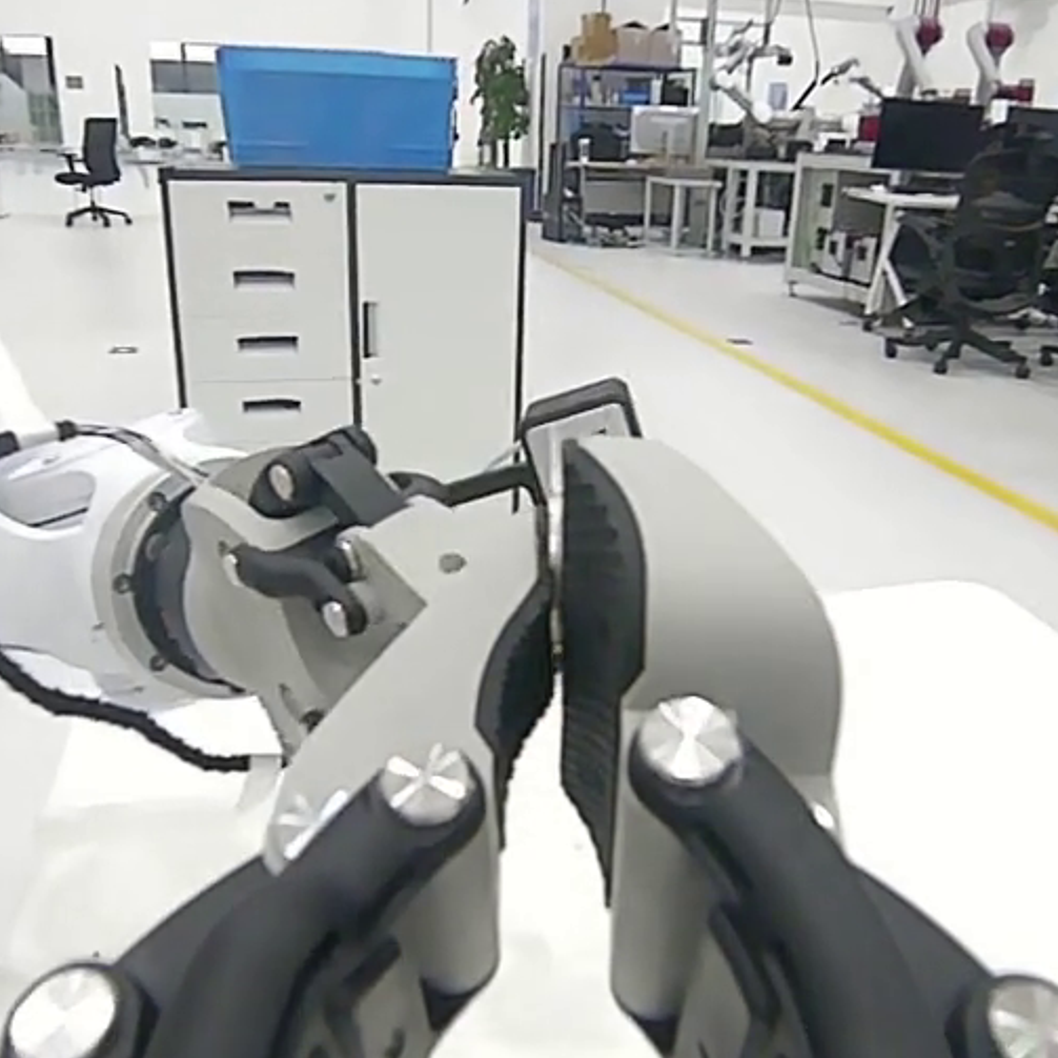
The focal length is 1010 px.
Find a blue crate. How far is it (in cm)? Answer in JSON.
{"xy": [293, 106], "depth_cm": 202.5}
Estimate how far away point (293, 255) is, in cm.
209.6
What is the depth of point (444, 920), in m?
0.084
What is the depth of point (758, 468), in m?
3.109
